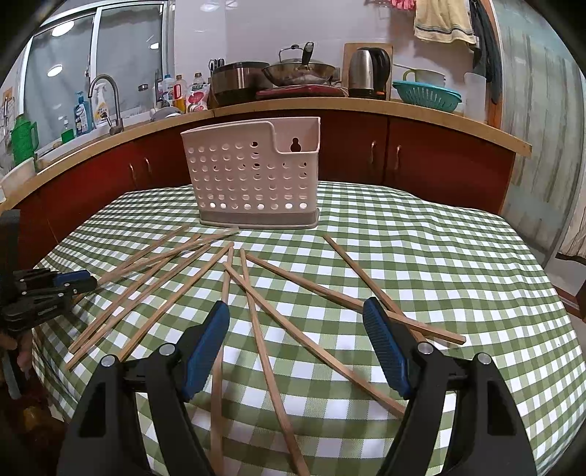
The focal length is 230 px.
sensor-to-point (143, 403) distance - 11.2 cm
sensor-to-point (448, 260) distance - 23.7 cm
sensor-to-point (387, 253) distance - 25.5 cm
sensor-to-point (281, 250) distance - 26.8 cm
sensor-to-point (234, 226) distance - 31.6 cm
